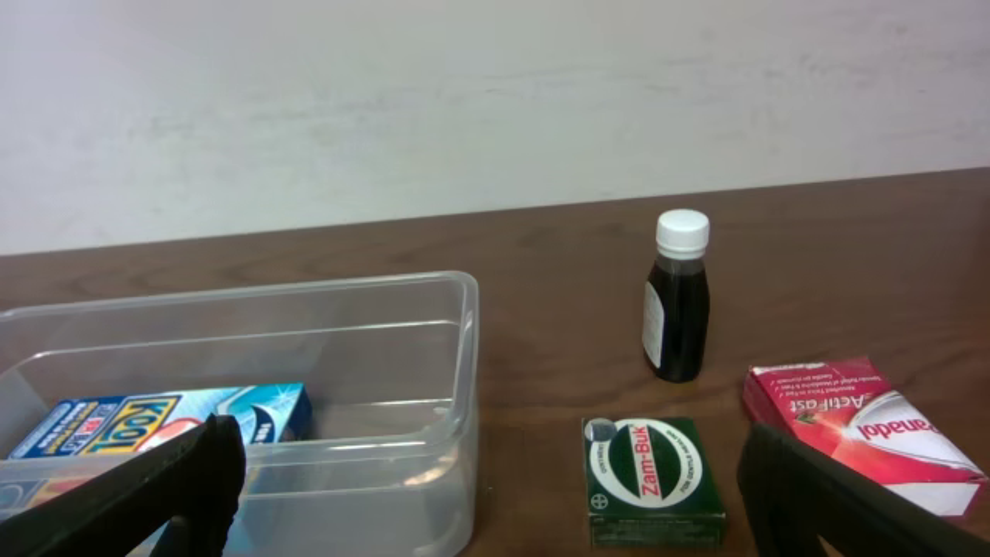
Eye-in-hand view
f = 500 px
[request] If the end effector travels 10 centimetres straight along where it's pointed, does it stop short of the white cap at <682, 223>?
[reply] Yes.
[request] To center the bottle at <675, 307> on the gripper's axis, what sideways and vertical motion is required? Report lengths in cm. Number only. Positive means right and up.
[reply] 11.3, -7.5
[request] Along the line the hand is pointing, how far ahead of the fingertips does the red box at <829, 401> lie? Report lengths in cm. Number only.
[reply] 14.5
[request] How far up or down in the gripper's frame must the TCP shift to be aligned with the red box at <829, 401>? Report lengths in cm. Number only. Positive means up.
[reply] -10.1
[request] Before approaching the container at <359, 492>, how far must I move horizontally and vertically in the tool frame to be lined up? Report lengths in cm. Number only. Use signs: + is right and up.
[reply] -5.4, -9.4
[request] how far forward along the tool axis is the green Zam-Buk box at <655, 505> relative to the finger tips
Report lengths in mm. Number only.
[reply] 100
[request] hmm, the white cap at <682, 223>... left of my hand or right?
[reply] right
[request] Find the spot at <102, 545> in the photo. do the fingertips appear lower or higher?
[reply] Higher.
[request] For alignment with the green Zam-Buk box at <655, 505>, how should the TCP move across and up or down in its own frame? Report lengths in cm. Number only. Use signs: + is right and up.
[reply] 7.8, -12.6
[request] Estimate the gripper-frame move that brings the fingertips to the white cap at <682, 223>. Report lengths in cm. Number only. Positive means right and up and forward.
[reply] 11.0, -2.1, 20.4
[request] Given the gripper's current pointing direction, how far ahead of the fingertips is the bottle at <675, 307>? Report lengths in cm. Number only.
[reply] 20.3
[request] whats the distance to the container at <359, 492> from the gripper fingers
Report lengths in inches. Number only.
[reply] 5.2
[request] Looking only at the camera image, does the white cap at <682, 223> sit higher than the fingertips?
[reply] Yes.
